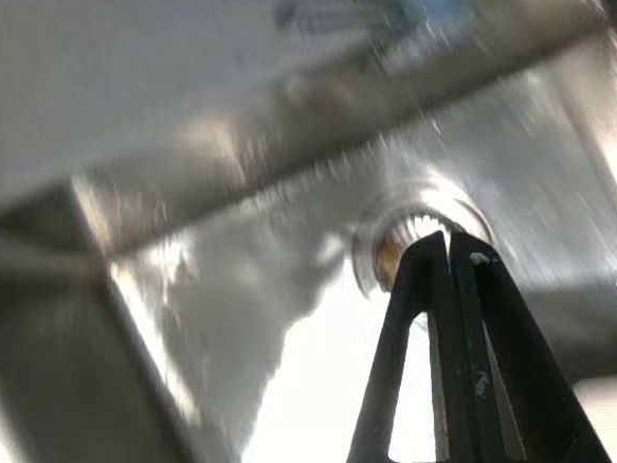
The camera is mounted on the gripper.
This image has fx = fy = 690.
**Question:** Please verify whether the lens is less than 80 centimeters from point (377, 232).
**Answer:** yes

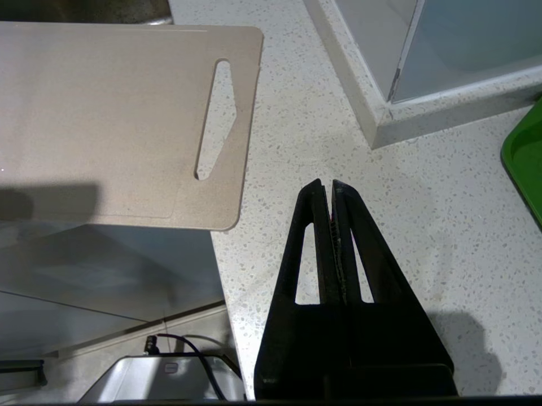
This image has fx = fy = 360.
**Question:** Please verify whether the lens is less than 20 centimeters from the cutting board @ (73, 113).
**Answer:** no

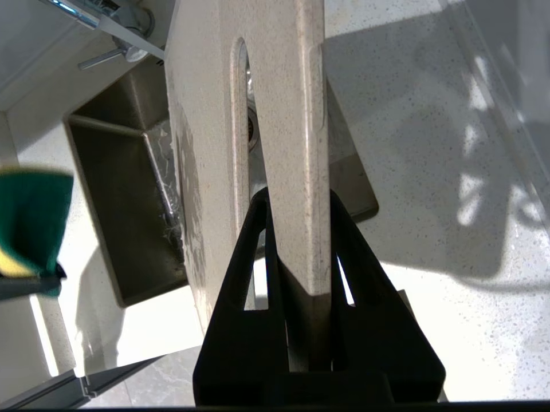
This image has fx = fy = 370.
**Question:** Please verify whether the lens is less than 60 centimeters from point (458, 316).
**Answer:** yes

